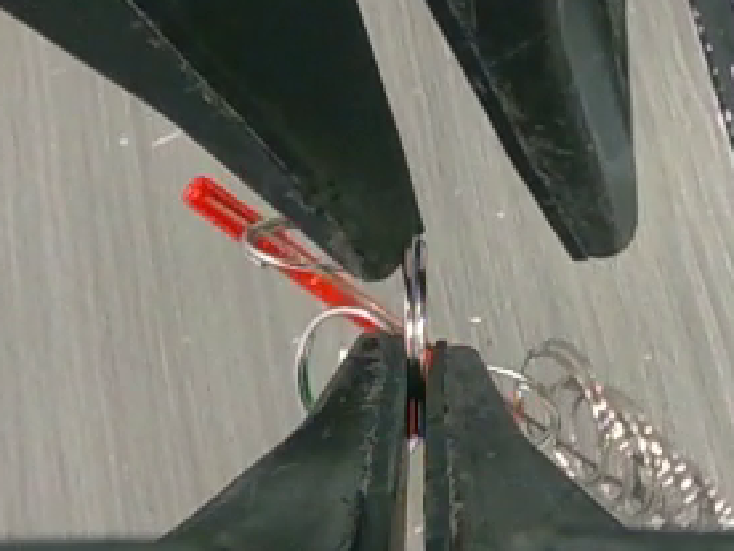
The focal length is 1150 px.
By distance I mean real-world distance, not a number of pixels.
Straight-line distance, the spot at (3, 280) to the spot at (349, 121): 50.6 cm.
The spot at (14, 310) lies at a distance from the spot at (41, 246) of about 3.5 cm.
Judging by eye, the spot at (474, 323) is 51.8 cm from the camera.
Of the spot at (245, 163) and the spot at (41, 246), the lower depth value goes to the spot at (245, 163).
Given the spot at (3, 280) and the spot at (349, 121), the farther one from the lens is the spot at (3, 280).
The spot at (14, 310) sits 59.8 cm from the camera.
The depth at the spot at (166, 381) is 56.2 cm.
